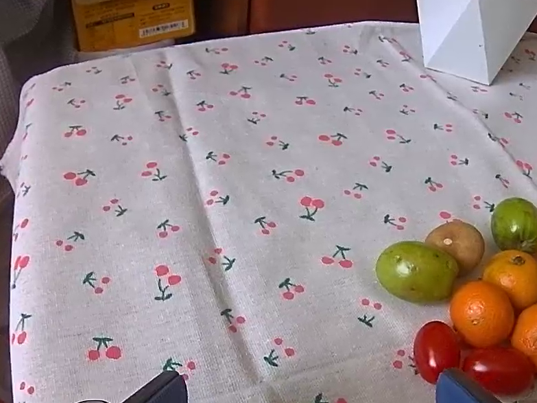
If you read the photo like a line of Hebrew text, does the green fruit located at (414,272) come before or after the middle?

before

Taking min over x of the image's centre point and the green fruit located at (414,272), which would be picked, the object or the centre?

the centre

